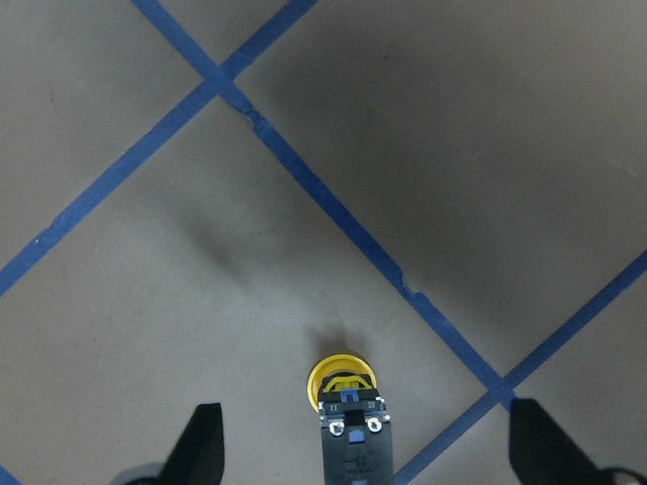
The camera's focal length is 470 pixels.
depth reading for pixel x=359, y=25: 23 cm
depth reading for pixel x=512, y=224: 25 cm
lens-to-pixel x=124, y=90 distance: 23 cm
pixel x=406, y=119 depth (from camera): 24 cm
